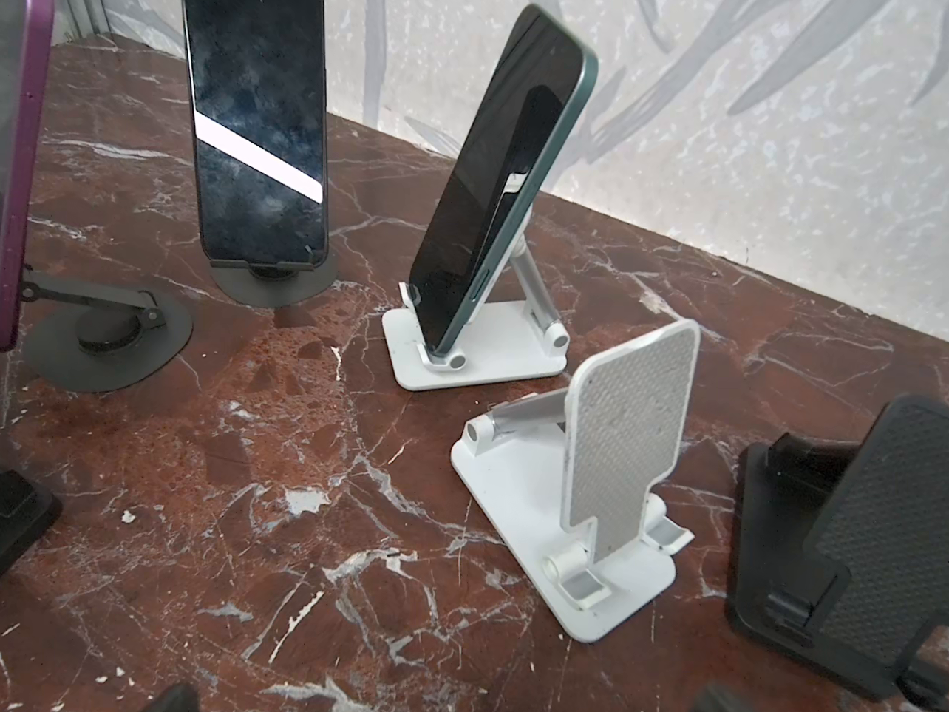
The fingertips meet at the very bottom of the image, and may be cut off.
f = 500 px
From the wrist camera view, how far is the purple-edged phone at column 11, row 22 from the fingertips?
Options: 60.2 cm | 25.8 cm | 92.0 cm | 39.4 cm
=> 25.8 cm
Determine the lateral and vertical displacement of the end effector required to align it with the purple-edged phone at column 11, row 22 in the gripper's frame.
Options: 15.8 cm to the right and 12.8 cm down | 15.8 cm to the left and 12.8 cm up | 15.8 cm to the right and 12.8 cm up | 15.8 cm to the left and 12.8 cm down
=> 15.8 cm to the left and 12.8 cm up
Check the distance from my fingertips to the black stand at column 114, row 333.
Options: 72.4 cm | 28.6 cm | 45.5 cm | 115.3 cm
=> 28.6 cm
